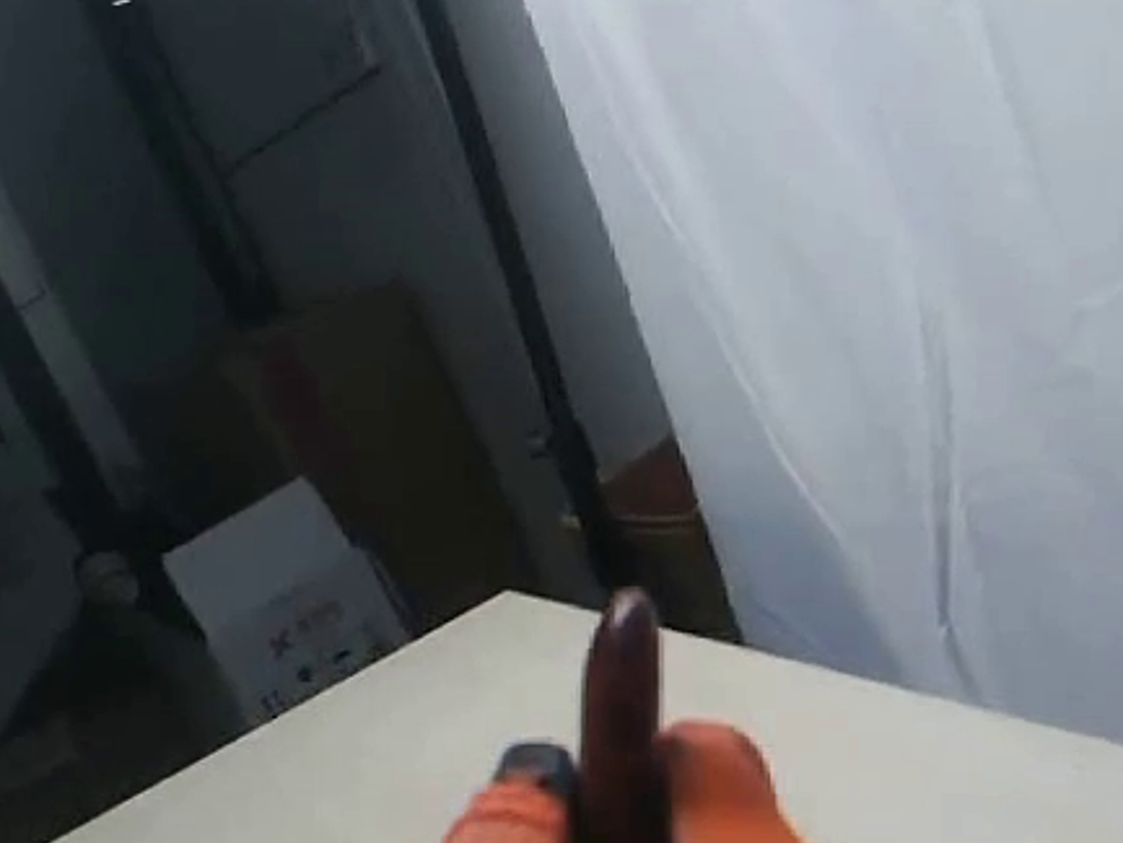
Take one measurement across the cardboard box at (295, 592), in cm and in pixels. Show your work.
Real size ≈ 20.8 cm
Endpoints: (209, 641), (363, 555)
Size in pixels = √((363 − 209)² + (641 − 555)²) = 176 px
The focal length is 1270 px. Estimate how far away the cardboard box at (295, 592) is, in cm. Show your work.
Distance from the camera = focal length × real size ÷ size in pixels = 1270 × 20.8 ÷ 176 = 150.1 cm
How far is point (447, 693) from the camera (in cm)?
71.3
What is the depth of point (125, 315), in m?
2.397
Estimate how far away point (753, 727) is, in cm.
53.9
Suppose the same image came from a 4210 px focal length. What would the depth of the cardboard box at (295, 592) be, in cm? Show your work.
Distance from the camera = focal length × real size ÷ size in pixels = 4210 × 20.8 ÷ 176 = 497.5 cm
